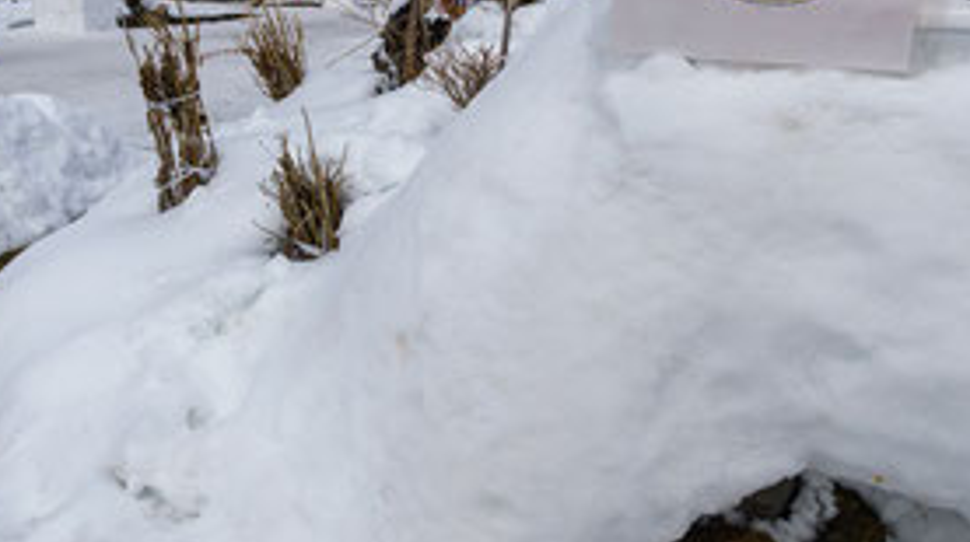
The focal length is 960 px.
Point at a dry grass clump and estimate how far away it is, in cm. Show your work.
Location: (176, 110)
Opposite edges: (162, 15), (187, 197)
Size in pixels = sqrt((187 - 162)**2 + (197 - 15)**2) = 184 px
Physical size ~ 74.1 cm
Depth = focal length * physical size / size in pixels = 960 * 74.1 / 184 = 386.6 cm
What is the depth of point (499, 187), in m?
2.546
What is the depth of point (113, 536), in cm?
267.3
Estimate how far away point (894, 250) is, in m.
2.355
